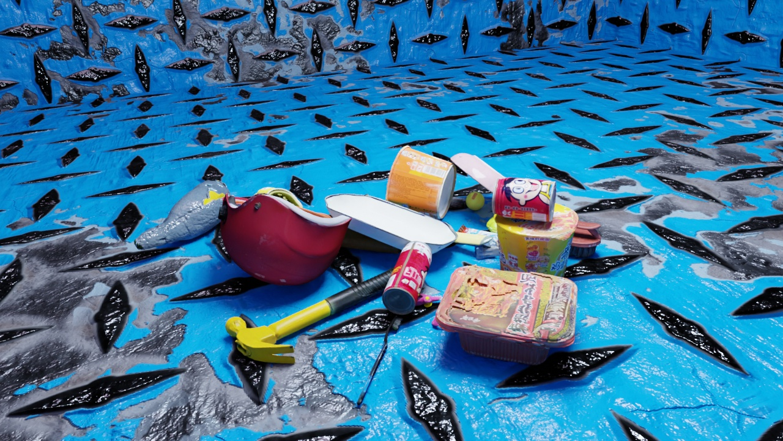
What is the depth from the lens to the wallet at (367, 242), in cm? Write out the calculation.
Edges: (342, 240), (400, 250)
Physical span parallel to the image plane ≈ 11.6 cm
Span in pixels = sqrt((400 - 342)^2 + (250 - 240)^2) = 59 px
Focal length ≈ 560 px
Distance = focal length * physical span / span in pixels = 560 * 11.6 / 59 = 110.1 cm
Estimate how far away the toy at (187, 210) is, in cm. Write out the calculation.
Edges: (146, 249), (221, 181)
Physical span parallel to the image plane ≈ 21.7 cm
Span in pixels = sqrt((221 - 146)^2 + (249 - 181)^2) = 101 px
Distance = focal length * physical span / span in pixels = 560 * 21.7 / 101 = 120.3 cm
